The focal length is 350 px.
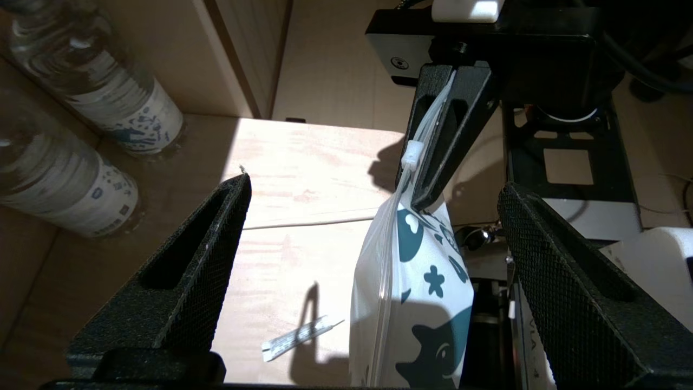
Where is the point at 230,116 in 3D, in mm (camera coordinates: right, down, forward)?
(-127, -93, 390)

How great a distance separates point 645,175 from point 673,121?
0.931ft

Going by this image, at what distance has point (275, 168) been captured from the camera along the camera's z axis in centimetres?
36.9

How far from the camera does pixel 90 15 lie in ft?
0.822

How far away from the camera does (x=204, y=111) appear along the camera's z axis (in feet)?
1.271

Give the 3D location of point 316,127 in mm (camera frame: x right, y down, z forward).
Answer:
(-32, -81, 389)

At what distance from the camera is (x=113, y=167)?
306 millimetres

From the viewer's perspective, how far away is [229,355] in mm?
300

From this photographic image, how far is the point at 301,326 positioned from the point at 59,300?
221 millimetres

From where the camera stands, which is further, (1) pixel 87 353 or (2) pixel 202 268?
(2) pixel 202 268

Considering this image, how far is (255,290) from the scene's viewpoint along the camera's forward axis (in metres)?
0.321

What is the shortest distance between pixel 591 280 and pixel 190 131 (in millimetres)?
391

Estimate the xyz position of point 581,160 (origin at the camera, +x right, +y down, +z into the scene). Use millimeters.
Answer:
(313, -53, 465)

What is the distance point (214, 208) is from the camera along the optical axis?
3.98 inches

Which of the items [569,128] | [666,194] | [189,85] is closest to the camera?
[189,85]

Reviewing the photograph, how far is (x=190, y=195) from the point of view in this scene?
357 mm

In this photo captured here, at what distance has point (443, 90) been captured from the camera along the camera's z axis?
0.171 metres

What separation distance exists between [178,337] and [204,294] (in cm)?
1.4

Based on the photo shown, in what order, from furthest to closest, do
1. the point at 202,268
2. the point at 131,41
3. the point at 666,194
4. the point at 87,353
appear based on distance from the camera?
the point at 666,194
the point at 131,41
the point at 202,268
the point at 87,353

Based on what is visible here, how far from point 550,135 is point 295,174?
36.0 cm

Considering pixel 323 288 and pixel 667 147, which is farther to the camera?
pixel 667 147

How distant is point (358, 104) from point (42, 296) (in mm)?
1096

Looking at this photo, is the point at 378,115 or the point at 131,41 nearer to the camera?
the point at 131,41
